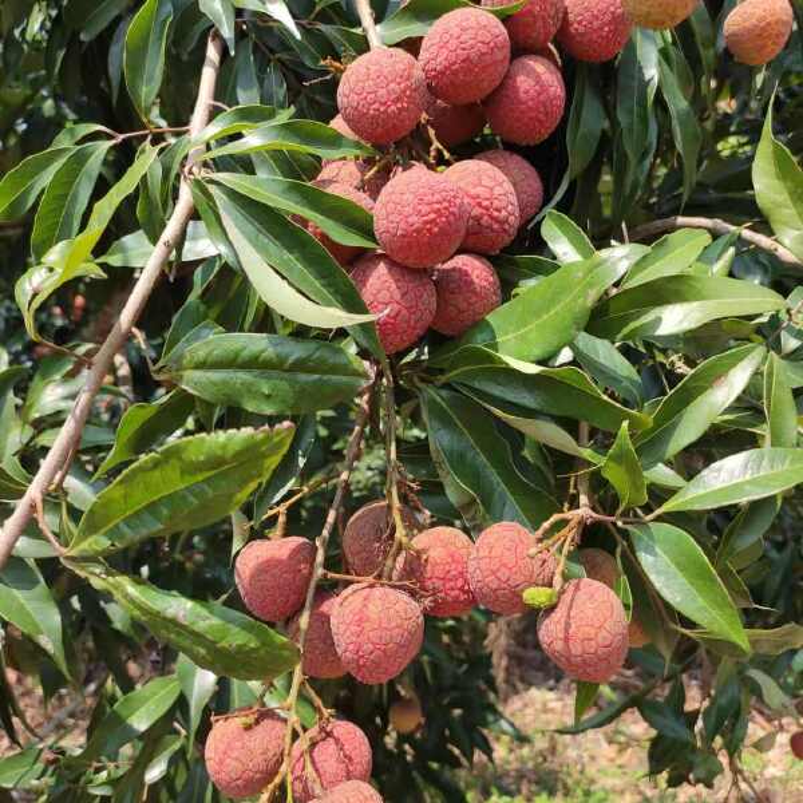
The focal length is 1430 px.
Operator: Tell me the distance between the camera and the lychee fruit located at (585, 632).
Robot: 20.3 in
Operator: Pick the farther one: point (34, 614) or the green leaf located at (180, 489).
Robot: point (34, 614)
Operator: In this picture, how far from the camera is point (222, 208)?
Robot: 21.5 in
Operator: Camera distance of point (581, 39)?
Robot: 24.7 in
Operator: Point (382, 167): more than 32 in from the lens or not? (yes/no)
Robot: no
